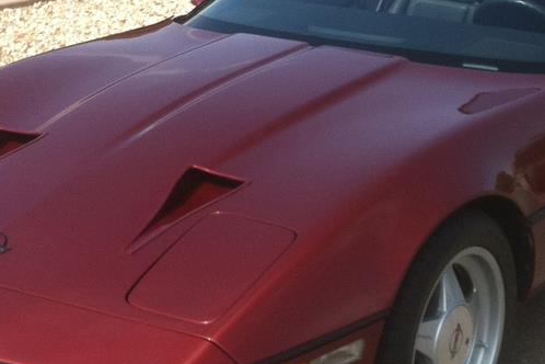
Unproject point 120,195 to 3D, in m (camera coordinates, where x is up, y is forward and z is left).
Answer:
(-0.03, 3.33, 0.38)

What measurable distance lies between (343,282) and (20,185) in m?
0.93

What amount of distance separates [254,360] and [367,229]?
47 centimetres

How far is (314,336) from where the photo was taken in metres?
2.96

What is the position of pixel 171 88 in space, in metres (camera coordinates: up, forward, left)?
(0.27, 3.88, 0.30)

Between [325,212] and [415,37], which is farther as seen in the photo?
[415,37]

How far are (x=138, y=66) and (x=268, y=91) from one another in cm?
54

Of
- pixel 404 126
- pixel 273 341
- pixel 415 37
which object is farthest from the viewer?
pixel 415 37

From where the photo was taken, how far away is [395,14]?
437cm

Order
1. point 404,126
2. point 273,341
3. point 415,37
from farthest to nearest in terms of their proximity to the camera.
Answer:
1. point 415,37
2. point 404,126
3. point 273,341

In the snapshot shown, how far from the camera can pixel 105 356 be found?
284 cm

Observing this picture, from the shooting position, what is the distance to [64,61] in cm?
427

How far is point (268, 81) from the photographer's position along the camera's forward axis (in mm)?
3871

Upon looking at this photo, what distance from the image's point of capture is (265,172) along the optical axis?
11.0ft

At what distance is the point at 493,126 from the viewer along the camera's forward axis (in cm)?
364

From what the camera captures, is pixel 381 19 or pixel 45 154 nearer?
pixel 45 154

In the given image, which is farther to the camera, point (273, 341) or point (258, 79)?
point (258, 79)

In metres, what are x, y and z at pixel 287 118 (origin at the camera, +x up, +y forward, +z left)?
(0.17, 3.61, -0.04)

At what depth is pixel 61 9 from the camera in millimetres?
8367

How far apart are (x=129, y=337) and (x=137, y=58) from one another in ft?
5.03

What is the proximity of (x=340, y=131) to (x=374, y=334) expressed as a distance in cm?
68

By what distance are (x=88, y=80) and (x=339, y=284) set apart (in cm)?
135

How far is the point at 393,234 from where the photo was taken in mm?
3172
